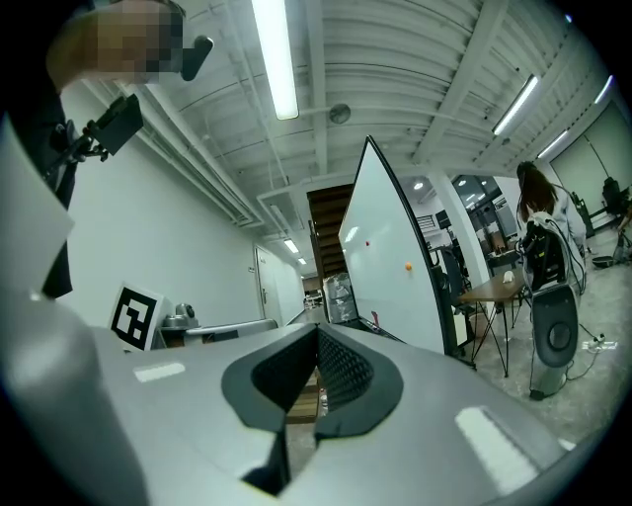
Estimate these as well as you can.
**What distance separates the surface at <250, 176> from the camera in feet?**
6.2

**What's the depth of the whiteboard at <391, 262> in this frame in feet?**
2.0

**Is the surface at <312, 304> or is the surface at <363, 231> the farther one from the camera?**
surface at <312, 304>

